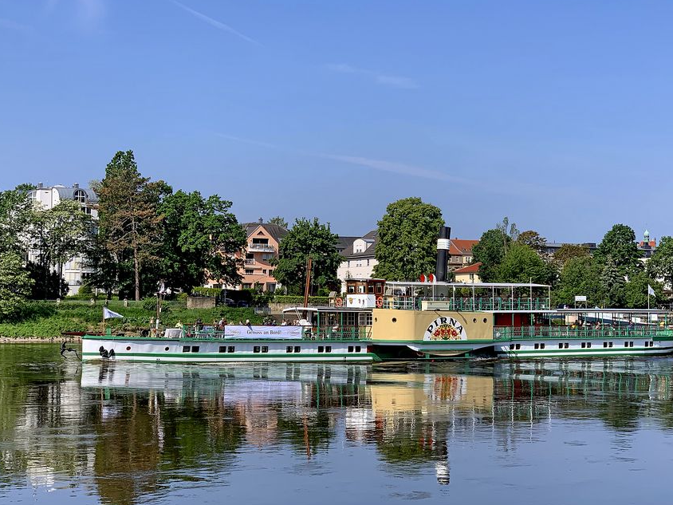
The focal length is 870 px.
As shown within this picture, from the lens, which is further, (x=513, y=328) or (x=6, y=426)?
(x=513, y=328)

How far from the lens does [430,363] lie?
211 feet

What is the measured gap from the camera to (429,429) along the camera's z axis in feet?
123

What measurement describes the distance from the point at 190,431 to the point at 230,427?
185 centimetres

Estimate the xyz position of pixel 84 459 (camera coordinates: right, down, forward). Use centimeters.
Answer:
(-883, 726, 3059)

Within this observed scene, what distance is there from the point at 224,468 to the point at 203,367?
3059 centimetres

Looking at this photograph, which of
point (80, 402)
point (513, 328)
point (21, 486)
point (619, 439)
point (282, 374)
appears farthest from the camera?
point (513, 328)

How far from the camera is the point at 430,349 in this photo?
211 feet

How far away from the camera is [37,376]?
5434 cm

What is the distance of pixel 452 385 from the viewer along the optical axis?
52.0m

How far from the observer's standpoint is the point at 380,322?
211 feet

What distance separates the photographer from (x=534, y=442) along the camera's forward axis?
116 ft

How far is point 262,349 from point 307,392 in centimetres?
1367

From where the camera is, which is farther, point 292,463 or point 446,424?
point 446,424

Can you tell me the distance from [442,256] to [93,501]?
46373 millimetres

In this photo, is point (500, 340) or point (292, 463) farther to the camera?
point (500, 340)

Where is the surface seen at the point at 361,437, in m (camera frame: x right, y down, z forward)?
(1.03, 7.56, 35.55)

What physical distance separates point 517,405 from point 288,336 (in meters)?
22.4

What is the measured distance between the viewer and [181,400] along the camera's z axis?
1778 inches

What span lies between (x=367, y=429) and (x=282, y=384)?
16.0 m

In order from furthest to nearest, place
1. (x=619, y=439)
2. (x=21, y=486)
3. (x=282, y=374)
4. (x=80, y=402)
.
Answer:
(x=282, y=374) > (x=80, y=402) > (x=619, y=439) > (x=21, y=486)

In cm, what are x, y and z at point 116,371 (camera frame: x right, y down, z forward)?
(-1428, 770, 5649)

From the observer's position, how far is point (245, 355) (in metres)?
61.8
